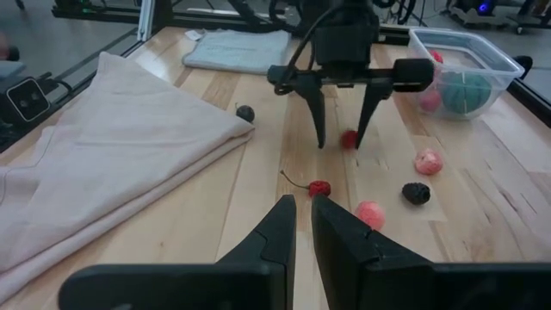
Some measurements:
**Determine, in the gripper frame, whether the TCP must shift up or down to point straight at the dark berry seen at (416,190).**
Down

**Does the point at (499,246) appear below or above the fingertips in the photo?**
Below

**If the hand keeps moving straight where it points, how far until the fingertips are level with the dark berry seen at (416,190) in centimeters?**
Approx. 15.8 cm

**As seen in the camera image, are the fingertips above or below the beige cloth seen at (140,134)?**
Below

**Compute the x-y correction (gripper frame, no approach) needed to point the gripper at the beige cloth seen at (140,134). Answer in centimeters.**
17.9 cm to the left, 4.0 cm down

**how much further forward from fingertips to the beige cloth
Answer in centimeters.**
Approx. 23.4 cm

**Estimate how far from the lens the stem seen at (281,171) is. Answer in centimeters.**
Approx. 31.5 cm

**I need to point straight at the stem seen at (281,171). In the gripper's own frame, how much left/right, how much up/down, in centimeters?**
0.5 cm to the left, 7.1 cm down

